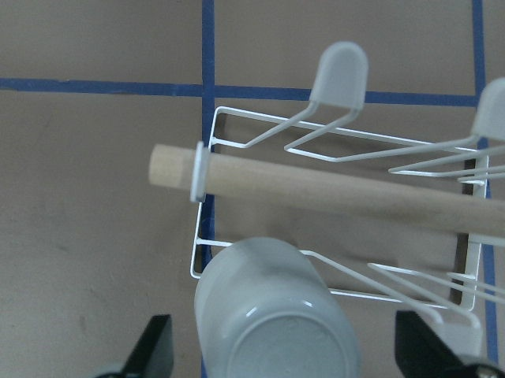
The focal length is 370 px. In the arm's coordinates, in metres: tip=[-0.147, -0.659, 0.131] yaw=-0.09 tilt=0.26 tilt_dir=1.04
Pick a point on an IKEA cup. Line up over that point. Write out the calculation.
IKEA cup: at (271, 320)
Going straight down, the gripper lands at: (281, 320)
Error right in the image ≈ -0.008 m
Error up in the image ≈ 0.007 m
Image right, in the arm's axes = (cos(yaw), sin(yaw)) = (cos(-0.09), sin(-0.09)) = (0.996, -0.090)
Image up, in the arm's axes = (-sin(yaw), cos(yaw)) = (0.090, 0.996)
Move = error right · image right + error up · image up = -0.008 · (0.996, -0.090) + 0.007 · (0.090, 0.996) = (-0.007, 0.008) m
Goal = tip + move = (-0.147, -0.659) + (-0.007, 0.008) = (-0.154, -0.651) m
Distance to move = √((-0.007)² + 0.008²) = 0.011 m
Already lined up (within 0.02 m)? 0.011 < 0.02, so yes
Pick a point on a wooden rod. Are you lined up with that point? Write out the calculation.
Wooden rod: at (332, 189)
Going straight down, the gripper lands at: (281, 320)
Error right in the image ≈ 0.010 m
Error up in the image ≈ 0.052 m
Image right, in the arm's axes = (cos(yaw), sin(yaw)) = (cos(-0.09), sin(-0.09)) = (0.996, -0.090)
Image up, in the arm's axes = (-sin(yaw), cos(yaw)) = (0.090, 0.996)
Move = error right · image right + error up · image up = 0.010 · (0.996, -0.090) + 0.052 · (0.090, 0.996) = (0.015, 0.051) m
Goal = tip + move = (-0.147, -0.659) + (0.015, 0.051) = (-0.132, -0.608) m
Distance to move = √(0.015² + 0.051²) = 0.053 m
Lined up (within 0.02 m)? 0.053 ≥ 0.02, so no
